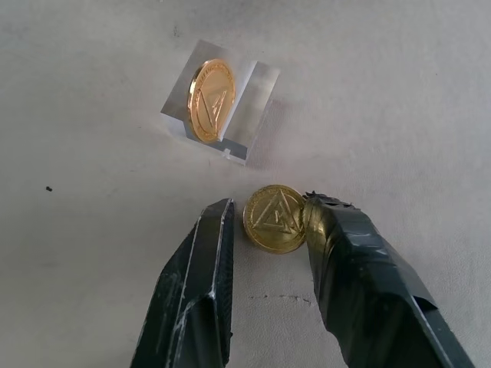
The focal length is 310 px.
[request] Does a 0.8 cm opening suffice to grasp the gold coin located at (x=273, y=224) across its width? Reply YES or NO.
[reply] NO.
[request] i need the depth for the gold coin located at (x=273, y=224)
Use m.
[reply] 0.10 m.
